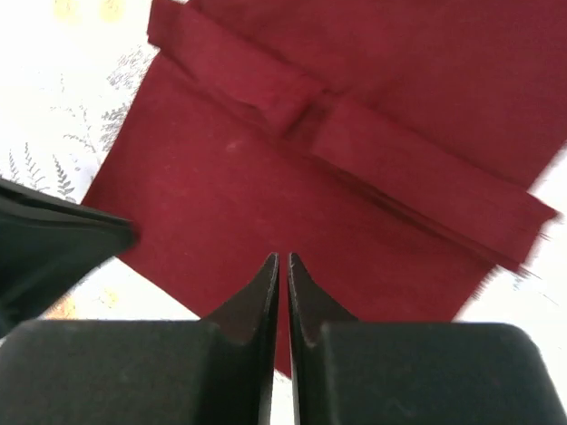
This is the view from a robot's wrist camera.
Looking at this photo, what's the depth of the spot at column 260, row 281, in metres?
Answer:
0.110 metres
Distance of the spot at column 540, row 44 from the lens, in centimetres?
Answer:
16.9 centimetres
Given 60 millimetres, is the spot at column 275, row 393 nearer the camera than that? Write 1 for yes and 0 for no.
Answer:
0
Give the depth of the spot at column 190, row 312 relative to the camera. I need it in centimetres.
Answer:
25.4 centimetres
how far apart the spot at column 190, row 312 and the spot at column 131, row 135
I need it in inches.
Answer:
5.1 inches
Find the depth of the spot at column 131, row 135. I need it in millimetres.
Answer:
239 millimetres
